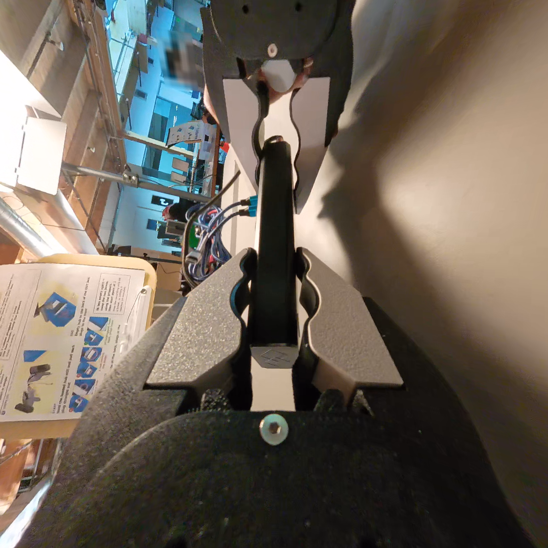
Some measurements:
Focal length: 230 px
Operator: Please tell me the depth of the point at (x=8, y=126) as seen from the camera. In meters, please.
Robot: 0.498 meters.
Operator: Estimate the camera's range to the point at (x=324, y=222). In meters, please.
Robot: 0.206 meters.
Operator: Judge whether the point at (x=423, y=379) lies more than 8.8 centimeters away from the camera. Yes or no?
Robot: No.
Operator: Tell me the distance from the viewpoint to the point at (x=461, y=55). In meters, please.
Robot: 0.116 meters.
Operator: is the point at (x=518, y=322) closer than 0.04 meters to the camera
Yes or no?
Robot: No.
